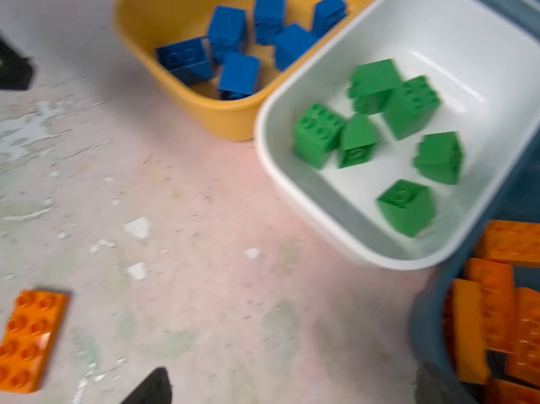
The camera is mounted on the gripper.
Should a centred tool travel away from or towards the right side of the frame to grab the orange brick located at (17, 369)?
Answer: Away from.
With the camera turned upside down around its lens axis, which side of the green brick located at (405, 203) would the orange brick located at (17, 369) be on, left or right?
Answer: Right.
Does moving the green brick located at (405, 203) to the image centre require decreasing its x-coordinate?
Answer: Yes.
